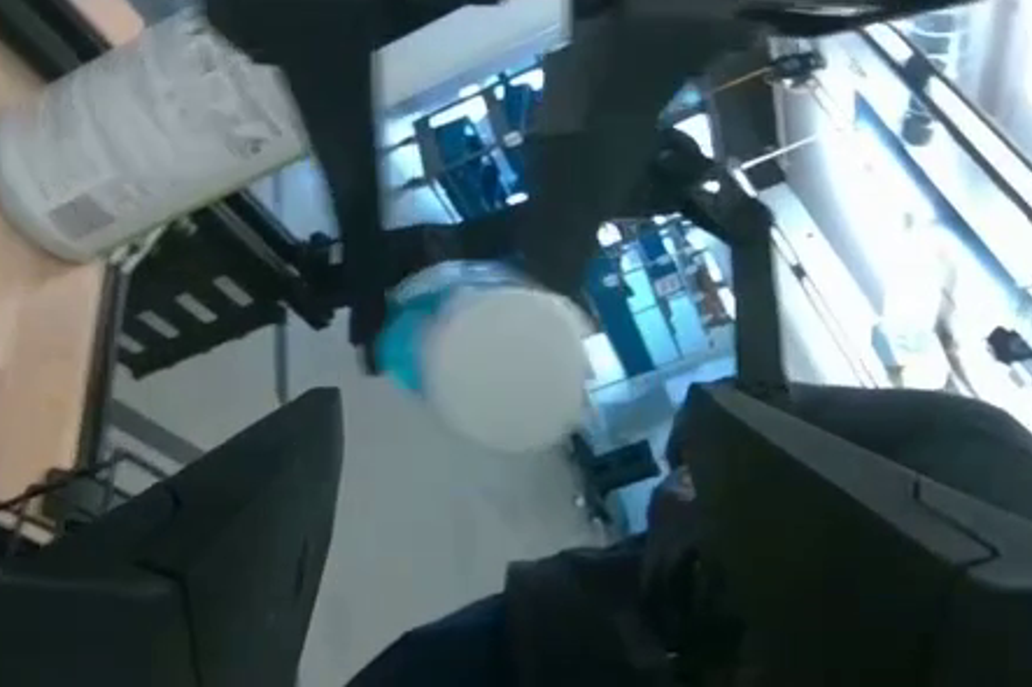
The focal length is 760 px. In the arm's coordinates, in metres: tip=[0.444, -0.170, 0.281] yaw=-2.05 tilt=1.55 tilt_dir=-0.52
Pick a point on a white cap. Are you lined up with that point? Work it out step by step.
White cap: pixel (504, 341)
Where the gripper would land, going straight down: left of the image
Error right in the image ~ -0.013 m, after correcting for the viewing angle (in raw pixels, the point is right of the landing spot)
Error up in the image ~ -0.003 m
Image right, in the arm's axes = (cos(yaw), sin(yaw)) = (cos(-2.05), sin(-2.05)) = (-0.461, -0.887)
Image up, in the arm's axes = (-sin(yaw), cos(yaw)) = (0.887, -0.461)
Move = error right * image right + error up * image up = -0.013 * (-0.461, -0.887) + (-0.003) * (0.887, -0.461) = (0.003, 0.013) m
Target = tip + move = (0.444, -0.170) + (0.003, 0.013) = (0.447, -0.157) m
Distance to move = sqrt(0.003**2 + 0.013**2) = 0.013 m
Lined up (within 0.02 m)? 0.013 < 0.02, so yes
